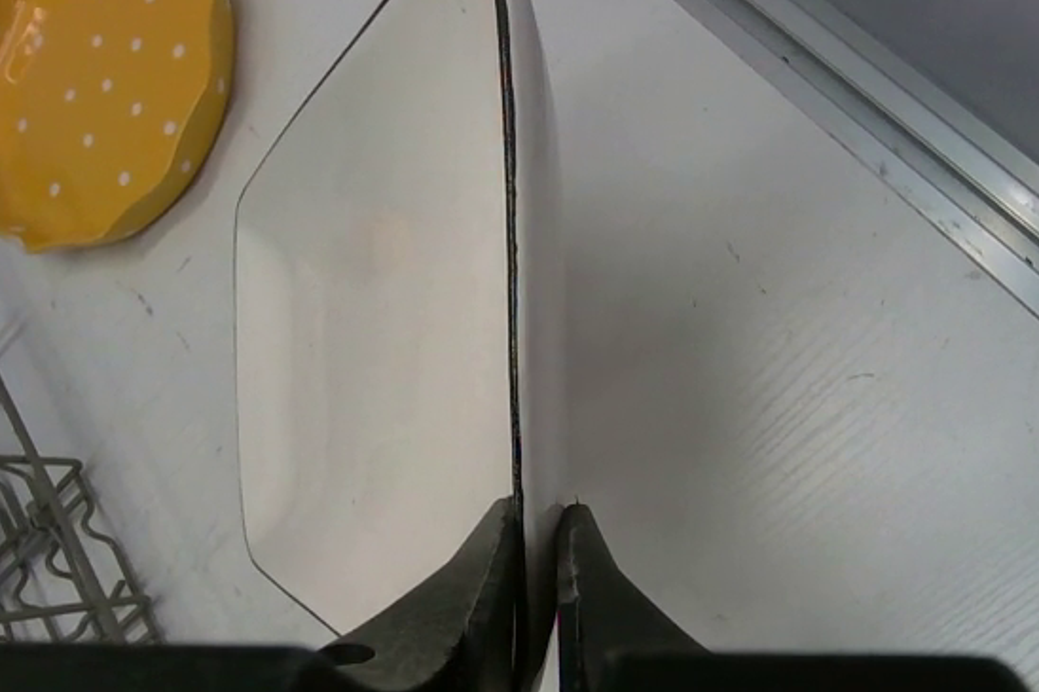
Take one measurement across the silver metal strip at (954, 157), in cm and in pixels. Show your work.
Physical size ≈ 4.0 cm
Edge pixels: (913, 206), (985, 123)
Apparent size = √((985 − 913)² + (206 − 123)²) = 110 px
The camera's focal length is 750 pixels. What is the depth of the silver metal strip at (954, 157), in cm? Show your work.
Depth = focal length × physical size / apparent size = 750 × 4.0 / 110 = 27.3 cm
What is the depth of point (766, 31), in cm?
28.7
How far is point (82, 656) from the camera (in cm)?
3.4
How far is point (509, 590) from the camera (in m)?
0.10
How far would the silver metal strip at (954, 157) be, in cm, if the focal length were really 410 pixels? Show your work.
Depth = focal length × physical size / apparent size = 410 × 4.0 / 110 = 14.9 cm
